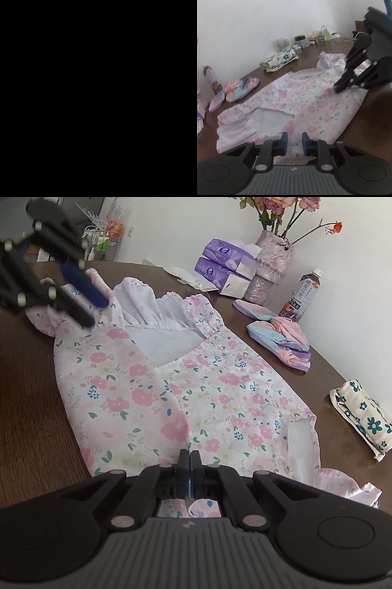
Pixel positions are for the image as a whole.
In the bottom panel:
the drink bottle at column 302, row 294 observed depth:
56 cm
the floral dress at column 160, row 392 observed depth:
18 cm
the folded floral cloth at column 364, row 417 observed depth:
33 cm
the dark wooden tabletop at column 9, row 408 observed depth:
14 cm
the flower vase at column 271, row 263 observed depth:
57 cm
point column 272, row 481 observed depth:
8 cm
